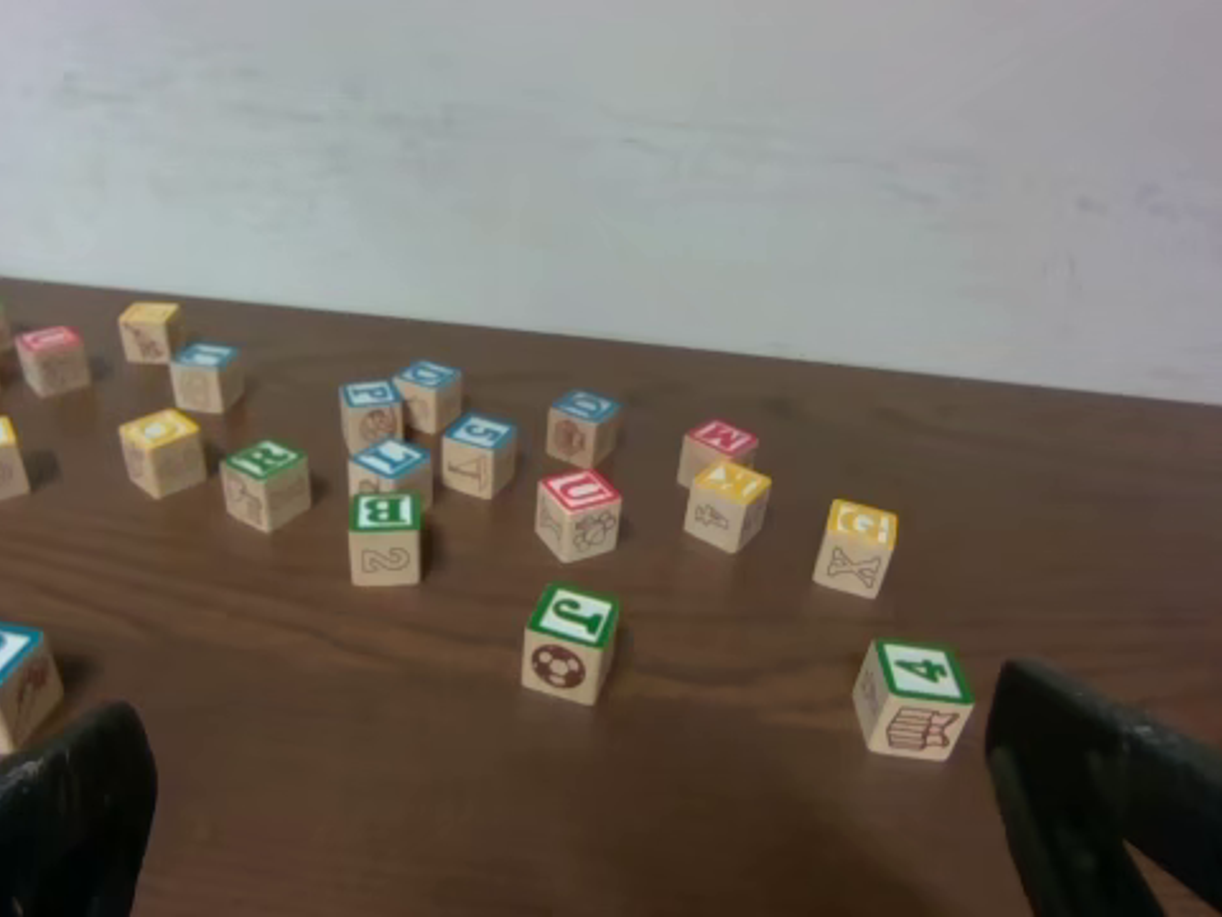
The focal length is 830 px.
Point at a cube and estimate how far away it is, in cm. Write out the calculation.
Pixel: (571, 627)
Edge pixels: (556, 697), (582, 591)
Size in the image = √((582 - 556)² + (697 - 591)²) = 109 px
Physical size ≈ 4.2 cm
Depth = focal length × physical size / size in the image = 830 × 4.2 / 109 = 32.0 cm
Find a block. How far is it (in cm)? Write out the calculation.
Pixel: (912, 696)
Edge pixels: (906, 754), (919, 645)
Size in the image = √((919 - 906)² + (754 - 645)²) = 110 px
Physical size ≈ 4.0 cm
Depth = focal length × physical size / size in the image = 830 × 4.0 / 110 = 30.2 cm
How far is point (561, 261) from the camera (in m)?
0.60
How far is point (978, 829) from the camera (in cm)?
28.3
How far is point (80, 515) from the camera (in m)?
0.40
